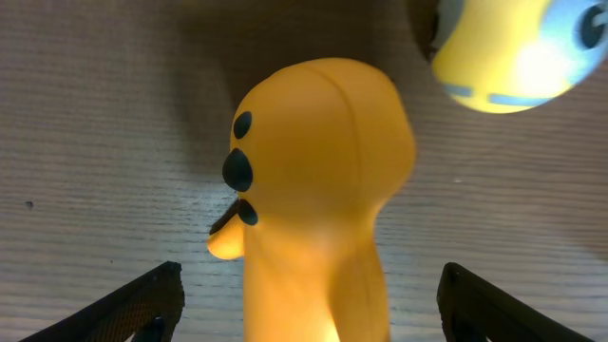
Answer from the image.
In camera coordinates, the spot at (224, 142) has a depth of 14.8 centimeters.
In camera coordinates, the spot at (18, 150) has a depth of 14.0 centimeters.
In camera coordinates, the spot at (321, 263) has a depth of 9.8 centimeters.
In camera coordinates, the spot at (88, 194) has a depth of 14.8 centimeters.
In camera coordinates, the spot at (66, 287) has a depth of 15.9 centimeters.
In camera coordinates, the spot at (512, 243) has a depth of 17.8 centimeters.
